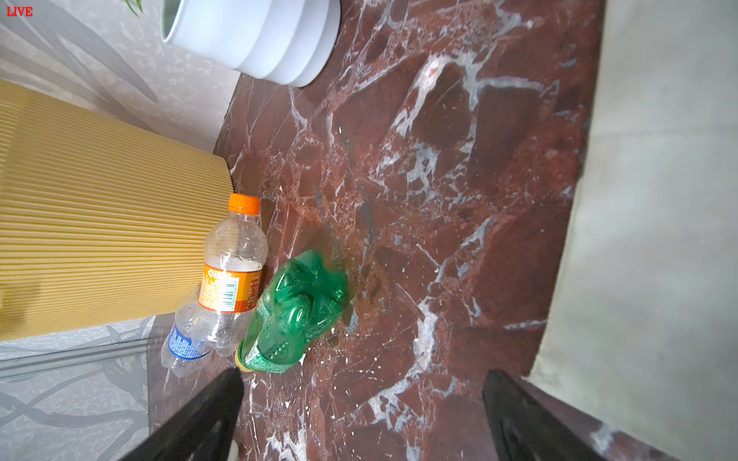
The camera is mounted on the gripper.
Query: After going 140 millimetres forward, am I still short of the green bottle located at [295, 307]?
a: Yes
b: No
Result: b
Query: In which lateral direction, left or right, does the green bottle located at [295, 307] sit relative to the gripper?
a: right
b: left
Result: b
